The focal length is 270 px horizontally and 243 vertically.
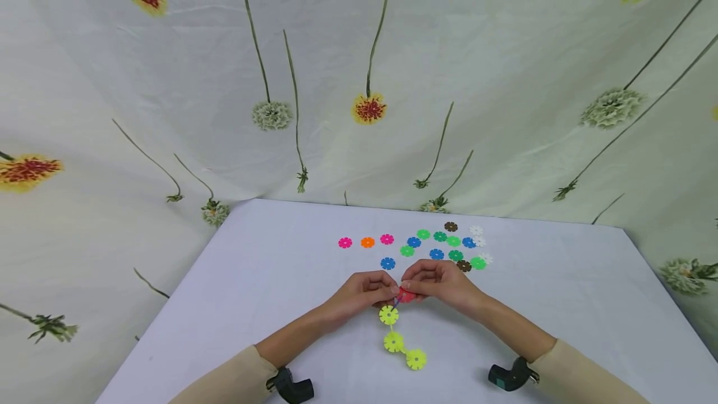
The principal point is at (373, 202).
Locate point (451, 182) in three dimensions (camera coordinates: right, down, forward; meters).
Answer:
(0.176, -0.051, 0.610)

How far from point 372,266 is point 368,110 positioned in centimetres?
36.4

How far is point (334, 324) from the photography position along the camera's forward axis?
42.7 centimetres

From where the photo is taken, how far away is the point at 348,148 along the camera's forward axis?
58.1cm

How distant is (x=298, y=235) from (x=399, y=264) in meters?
0.26

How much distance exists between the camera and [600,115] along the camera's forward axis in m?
0.48

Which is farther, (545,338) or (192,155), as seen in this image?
(192,155)

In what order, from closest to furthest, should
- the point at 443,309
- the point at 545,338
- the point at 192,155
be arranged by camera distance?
the point at 545,338 < the point at 443,309 < the point at 192,155

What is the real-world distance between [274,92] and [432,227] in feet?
1.57

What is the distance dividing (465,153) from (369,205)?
299 millimetres

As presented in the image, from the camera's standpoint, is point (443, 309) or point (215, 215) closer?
point (443, 309)

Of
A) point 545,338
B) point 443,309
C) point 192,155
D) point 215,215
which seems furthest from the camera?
point 215,215

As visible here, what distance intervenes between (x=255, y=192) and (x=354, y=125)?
1.194 ft

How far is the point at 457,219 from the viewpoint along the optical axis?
70.3 centimetres

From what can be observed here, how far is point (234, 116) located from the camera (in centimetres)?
52.0

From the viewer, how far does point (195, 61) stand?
436 mm

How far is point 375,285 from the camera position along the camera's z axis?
494 mm

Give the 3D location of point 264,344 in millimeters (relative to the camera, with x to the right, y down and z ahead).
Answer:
(-155, 226, 388)

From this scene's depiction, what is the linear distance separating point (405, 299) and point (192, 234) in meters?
0.51

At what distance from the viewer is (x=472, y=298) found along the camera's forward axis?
0.43 m

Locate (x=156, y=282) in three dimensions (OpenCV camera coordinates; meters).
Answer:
(-0.433, 0.177, 0.543)

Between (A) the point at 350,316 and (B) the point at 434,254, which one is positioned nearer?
(A) the point at 350,316

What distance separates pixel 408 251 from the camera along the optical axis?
635mm
